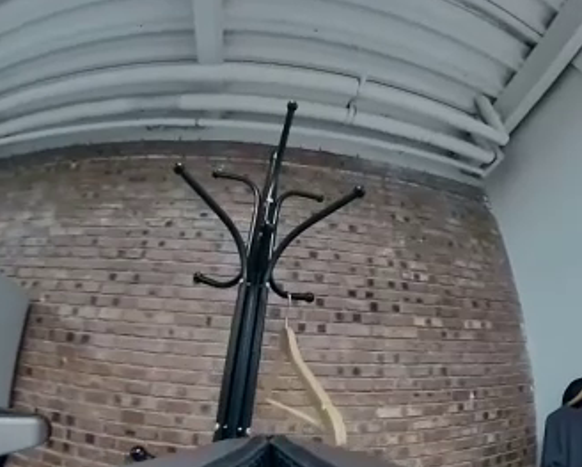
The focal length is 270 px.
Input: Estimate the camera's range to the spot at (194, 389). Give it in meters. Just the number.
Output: 0.87
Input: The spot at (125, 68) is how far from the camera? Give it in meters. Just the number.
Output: 1.47
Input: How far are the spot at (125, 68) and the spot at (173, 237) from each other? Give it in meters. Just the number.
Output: 1.22
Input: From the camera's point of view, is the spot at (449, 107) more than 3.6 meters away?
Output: Nope.
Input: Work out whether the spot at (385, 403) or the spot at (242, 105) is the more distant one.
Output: spot at (242, 105)
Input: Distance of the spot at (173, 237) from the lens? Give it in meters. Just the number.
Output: 1.20
